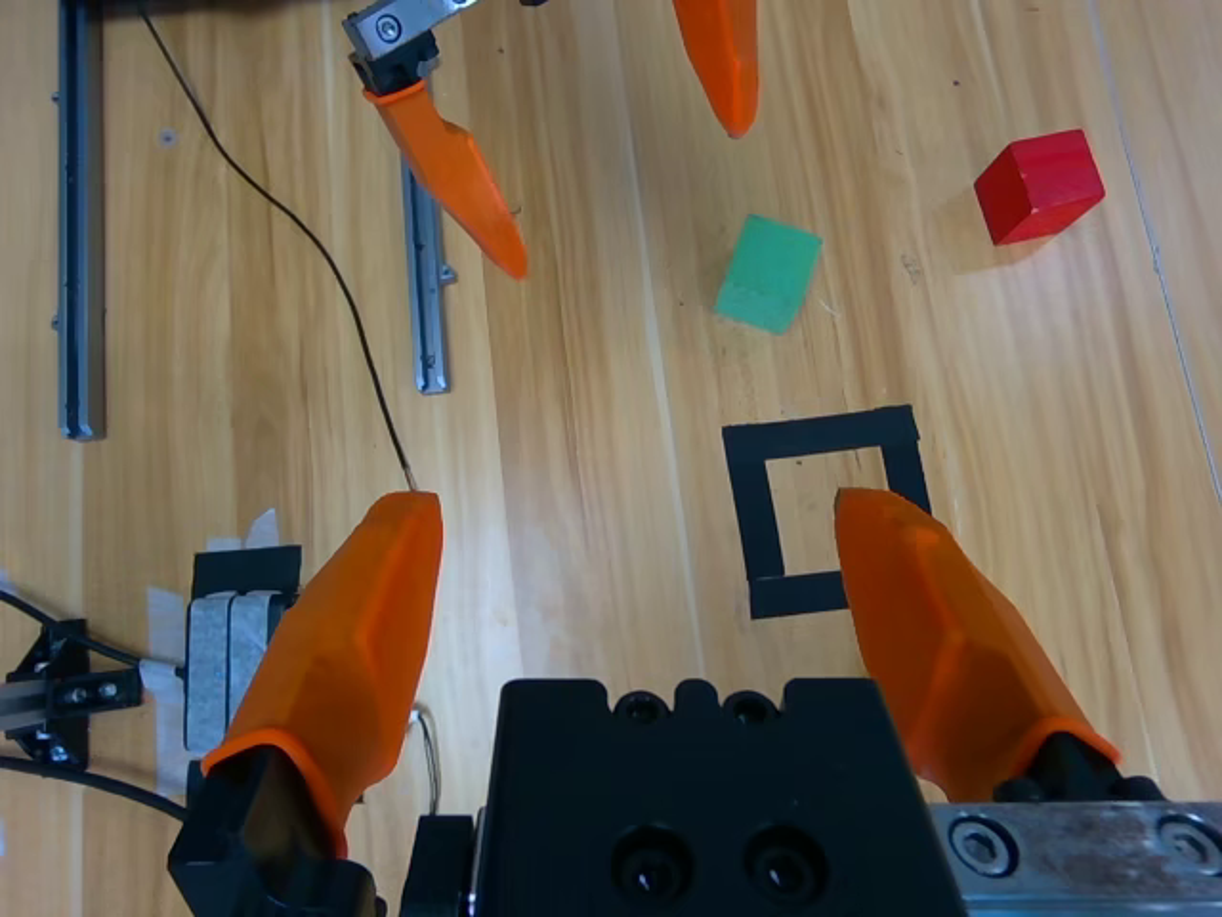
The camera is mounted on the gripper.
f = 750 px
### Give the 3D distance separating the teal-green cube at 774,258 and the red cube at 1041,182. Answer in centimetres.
14.6 cm.

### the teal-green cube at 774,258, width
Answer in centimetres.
3.9 cm.

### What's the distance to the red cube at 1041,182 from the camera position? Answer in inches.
15.0 in.

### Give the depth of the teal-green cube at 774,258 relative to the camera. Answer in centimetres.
37.5 cm.

